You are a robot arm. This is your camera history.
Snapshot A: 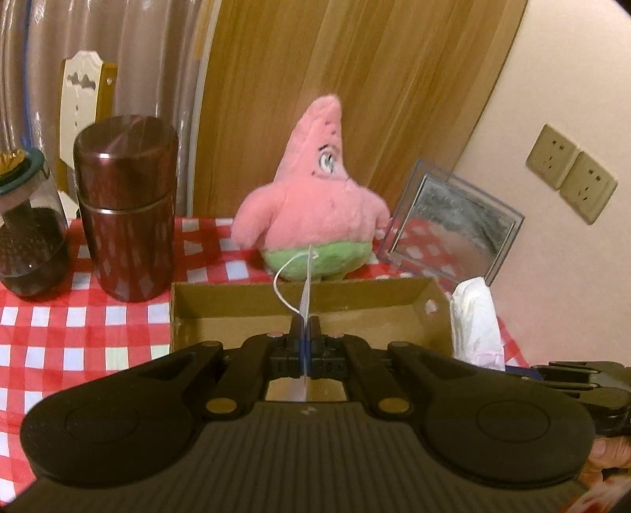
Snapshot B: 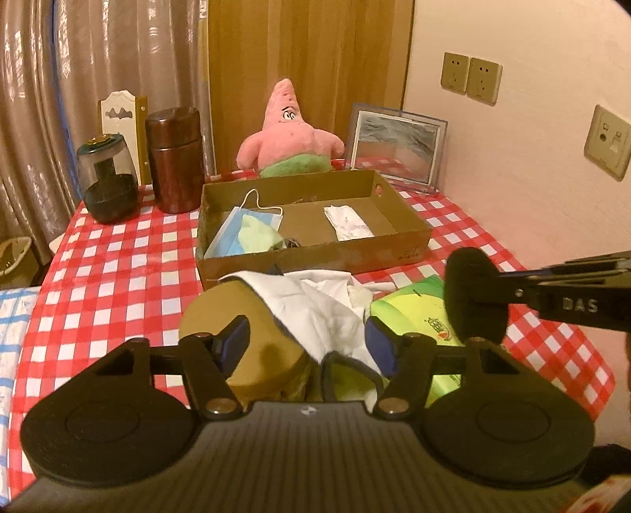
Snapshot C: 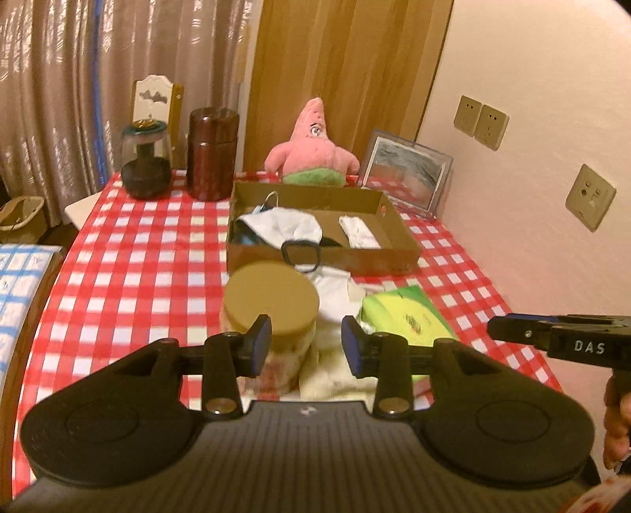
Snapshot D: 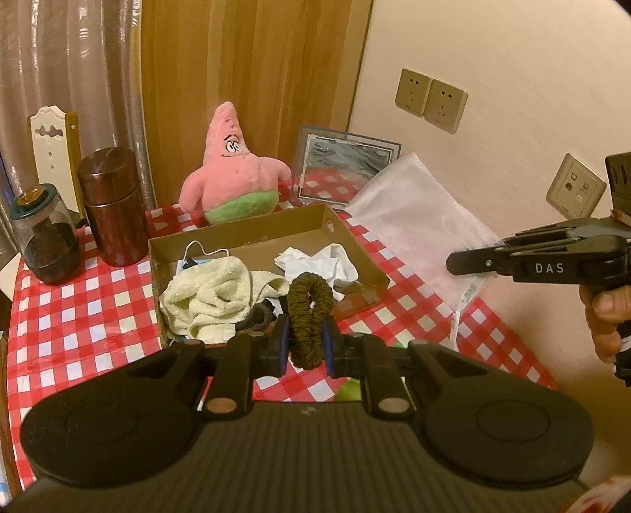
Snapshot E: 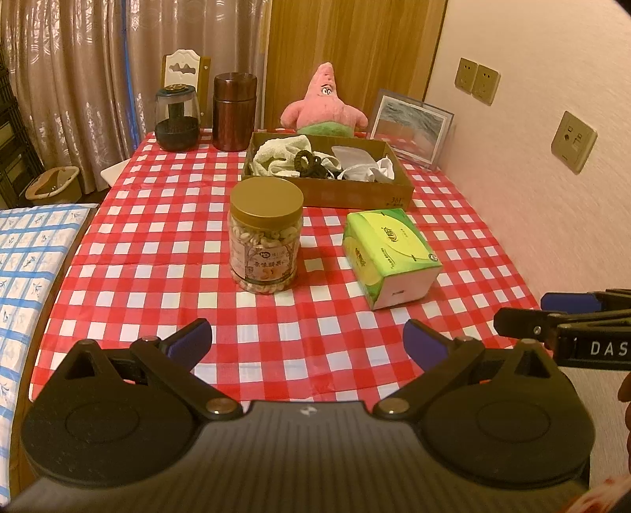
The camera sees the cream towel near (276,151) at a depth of 56.0 centimetres.
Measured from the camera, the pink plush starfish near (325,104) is 68.2 centimetres away.
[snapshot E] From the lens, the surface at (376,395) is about 31.7 centimetres away.
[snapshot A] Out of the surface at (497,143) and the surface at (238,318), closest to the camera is the surface at (238,318).
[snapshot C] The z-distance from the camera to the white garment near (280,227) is 46.3 centimetres.
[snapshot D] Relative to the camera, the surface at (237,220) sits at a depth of 50.1 centimetres.
